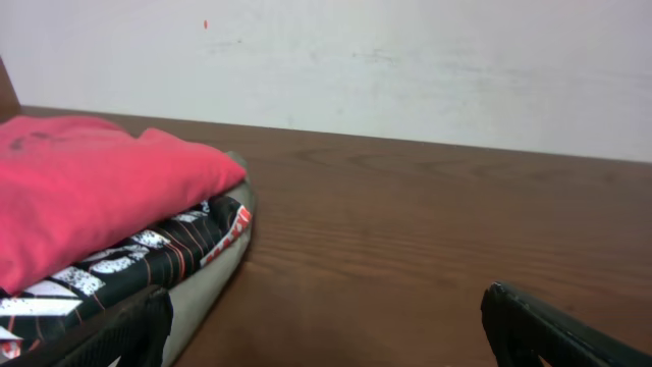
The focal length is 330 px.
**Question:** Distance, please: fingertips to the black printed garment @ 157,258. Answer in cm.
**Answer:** 19.1 centimeters

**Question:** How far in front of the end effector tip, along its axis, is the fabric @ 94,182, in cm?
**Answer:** 14.4 centimeters

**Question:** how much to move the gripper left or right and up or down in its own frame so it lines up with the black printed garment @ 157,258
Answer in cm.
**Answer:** left 12.4 centimeters, down 8.2 centimeters

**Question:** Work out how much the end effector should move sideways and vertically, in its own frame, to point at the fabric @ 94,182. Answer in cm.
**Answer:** left 17.1 centimeters, down 3.3 centimeters

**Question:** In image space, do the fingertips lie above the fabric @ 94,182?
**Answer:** no

